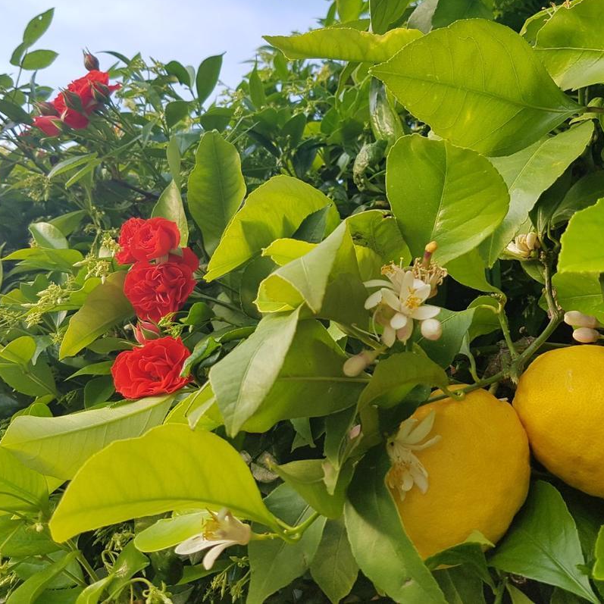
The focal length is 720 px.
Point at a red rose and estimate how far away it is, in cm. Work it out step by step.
Pixel: (151, 368)
Edge pixels: (114, 382), (189, 354)
Apparent span = sqrt((189 - 114)**2 + (382 - 354)**2) = 80 px
True span ~ 4.4 cm
Depth = focal length * true span / apparent span = 720 * 4.4 / 80 = 39.6 cm
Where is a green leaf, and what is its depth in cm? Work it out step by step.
Pixel: (170, 487)
Edge pixels: (61, 499), (248, 469)
Apparent span = sqrt((248 - 61)**2 + (499 - 469)**2) = 189 px
True span ~ 7.2 cm
Depth = focal length * true span / apparent span = 720 * 7.2 / 189 = 27.4 cm
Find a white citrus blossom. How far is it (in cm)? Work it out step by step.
Pixel: (406, 455)
Edge pixels: (399, 496), (431, 410)
Apparent span = sqrt((431 - 399)**2 + (496 - 410)**2) = 92 px
True span ~ 3.9 cm
Depth = focal length * true span / apparent span = 720 * 3.9 / 92 = 30.5 cm
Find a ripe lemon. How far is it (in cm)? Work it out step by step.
Pixel: (462, 470)
Edge pixels: (424, 558), (492, 395)
Apparent span = sqrt((492 - 424)**2 + (558 - 395)**2) = 177 px
True span ~ 7.6 cm
Depth = focal length * true span / apparent span = 720 * 7.6 / 177 = 30.9 cm
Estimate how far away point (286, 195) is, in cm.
37.6
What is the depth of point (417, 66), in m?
0.304
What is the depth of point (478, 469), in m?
0.307
